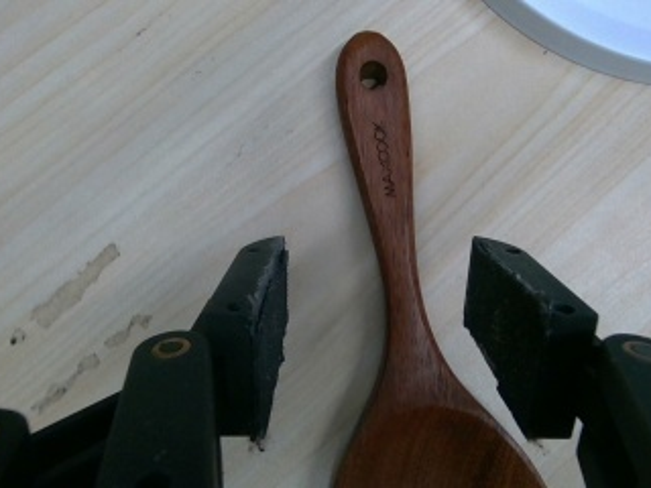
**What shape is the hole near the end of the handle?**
Round

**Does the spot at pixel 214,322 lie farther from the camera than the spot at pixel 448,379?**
no

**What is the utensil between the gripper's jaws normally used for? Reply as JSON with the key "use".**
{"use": "stirring or serving food"}

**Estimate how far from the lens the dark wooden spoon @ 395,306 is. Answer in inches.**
5.7 in

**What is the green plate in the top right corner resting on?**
It isn't green; the item there is whitish with a grey rim, on a light wood-grain surface.

